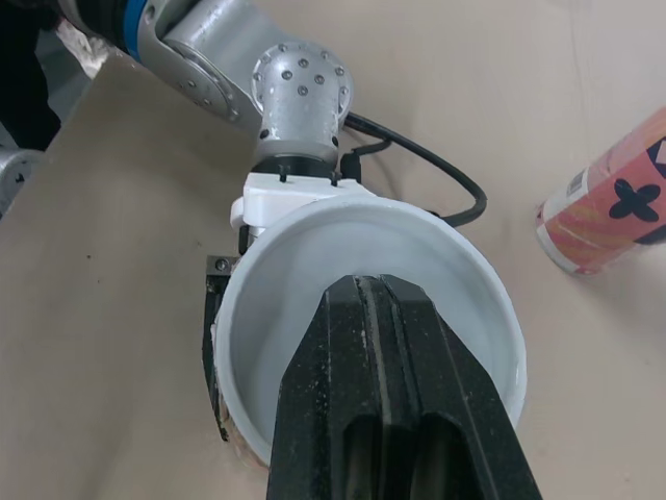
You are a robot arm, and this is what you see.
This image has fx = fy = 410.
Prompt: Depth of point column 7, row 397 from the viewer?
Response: 183 mm, roughly.

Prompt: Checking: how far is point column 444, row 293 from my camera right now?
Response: Depth: 99 mm.

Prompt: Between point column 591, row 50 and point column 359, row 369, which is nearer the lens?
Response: Closer: point column 359, row 369

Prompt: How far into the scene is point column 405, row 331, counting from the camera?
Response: Its depth is about 69 mm.

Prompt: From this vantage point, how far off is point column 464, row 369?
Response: Point column 464, row 369 sits about 65 mm away.

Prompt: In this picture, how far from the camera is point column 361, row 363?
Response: I'd say 63 mm.

